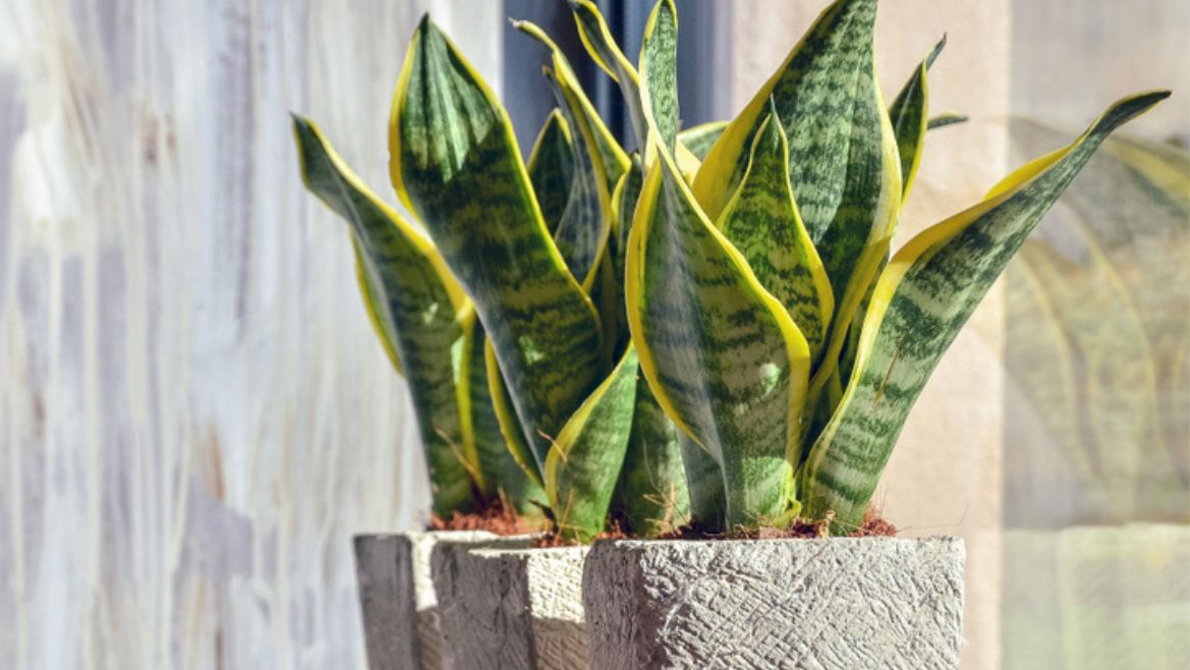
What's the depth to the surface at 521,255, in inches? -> Approx. 31.6 in.
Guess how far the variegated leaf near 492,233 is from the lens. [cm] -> Approx. 80.3 cm.
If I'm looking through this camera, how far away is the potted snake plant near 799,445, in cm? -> Approx. 73.8 cm.
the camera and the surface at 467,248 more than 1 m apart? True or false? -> False.
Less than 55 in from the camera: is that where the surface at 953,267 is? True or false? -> True.
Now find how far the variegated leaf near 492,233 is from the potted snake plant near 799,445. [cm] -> Approx. 13.6 cm.
